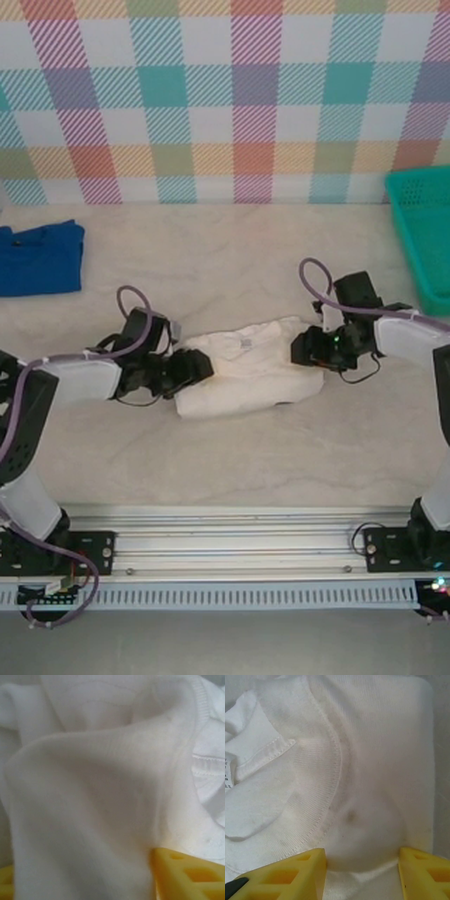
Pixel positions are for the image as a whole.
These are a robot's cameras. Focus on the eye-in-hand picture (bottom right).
The Euclidean distance from the gripper fingertips to the t-shirt @ (365, 815) is 2 centimetres.
